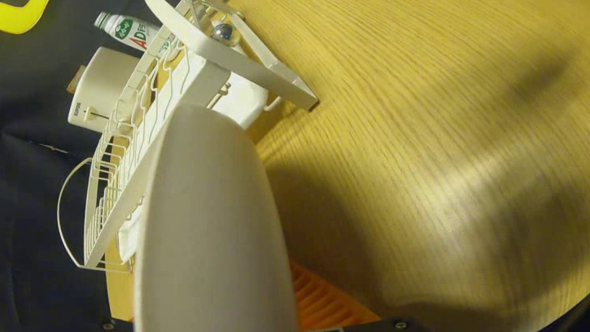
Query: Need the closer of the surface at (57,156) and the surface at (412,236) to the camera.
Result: the surface at (412,236)
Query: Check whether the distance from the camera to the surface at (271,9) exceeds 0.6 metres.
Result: no
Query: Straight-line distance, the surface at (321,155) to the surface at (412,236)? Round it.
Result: around 0.08 metres
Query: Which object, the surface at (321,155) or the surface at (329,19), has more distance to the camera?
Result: the surface at (329,19)
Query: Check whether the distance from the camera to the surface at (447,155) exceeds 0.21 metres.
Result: no
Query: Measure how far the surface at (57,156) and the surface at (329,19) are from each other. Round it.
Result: around 1.08 metres
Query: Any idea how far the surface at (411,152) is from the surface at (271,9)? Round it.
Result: around 0.26 metres
